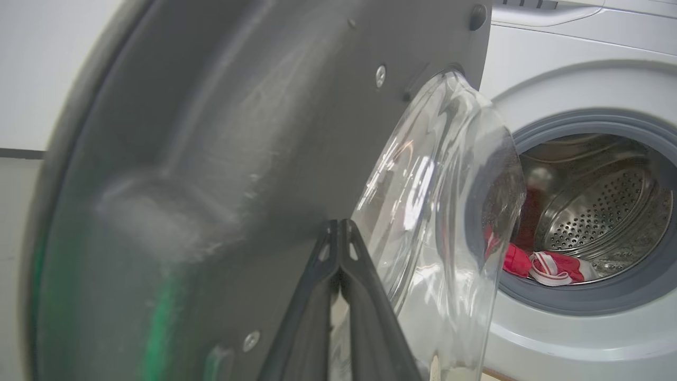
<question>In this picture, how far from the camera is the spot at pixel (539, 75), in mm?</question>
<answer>346 mm</answer>
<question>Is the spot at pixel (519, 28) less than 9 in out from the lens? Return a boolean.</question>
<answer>false</answer>
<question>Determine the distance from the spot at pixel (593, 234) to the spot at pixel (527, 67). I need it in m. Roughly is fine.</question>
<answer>0.56 m</answer>
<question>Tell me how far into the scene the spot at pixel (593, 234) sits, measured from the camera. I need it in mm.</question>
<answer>629 mm</answer>
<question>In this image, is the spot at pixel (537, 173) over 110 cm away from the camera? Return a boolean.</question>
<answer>false</answer>
